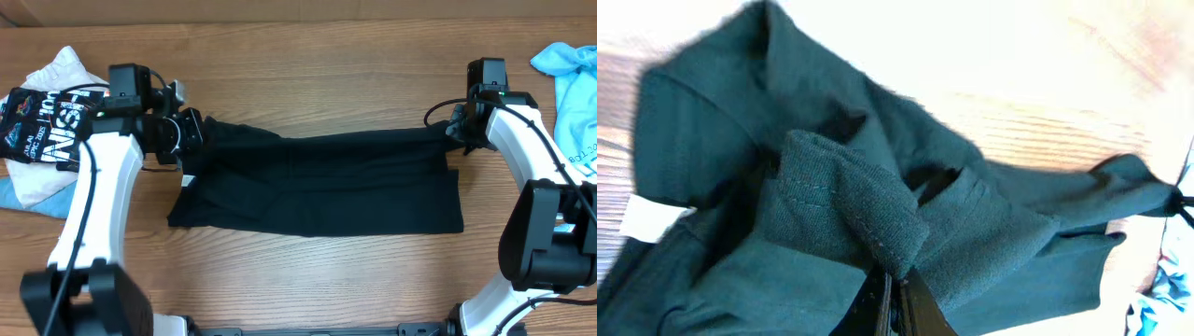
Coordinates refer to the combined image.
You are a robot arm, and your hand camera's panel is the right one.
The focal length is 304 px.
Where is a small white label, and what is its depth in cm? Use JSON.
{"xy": [648, 220], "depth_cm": 18.7}
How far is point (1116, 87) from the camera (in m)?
0.436
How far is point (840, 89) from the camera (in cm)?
22.5
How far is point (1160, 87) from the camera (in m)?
0.506
